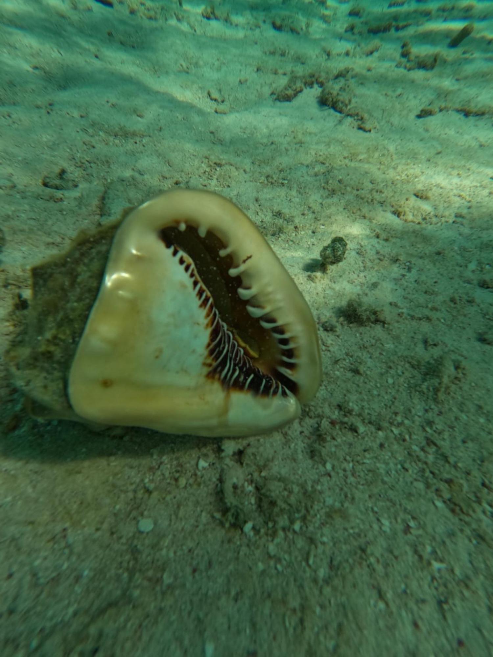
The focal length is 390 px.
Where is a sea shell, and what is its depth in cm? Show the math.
Pixel: (184, 326)
Edges: (8, 358), (305, 305)
Size in pixels = √((305 − 8)² + (358 − 305)²) = 302 px
True size ≈ 20.0 cm
Distance = focal length × true size / size in pixels = 390 × 20.0 / 302 = 25.8 cm
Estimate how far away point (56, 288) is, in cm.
23.9
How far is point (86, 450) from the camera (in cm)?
28.3
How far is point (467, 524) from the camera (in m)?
0.24
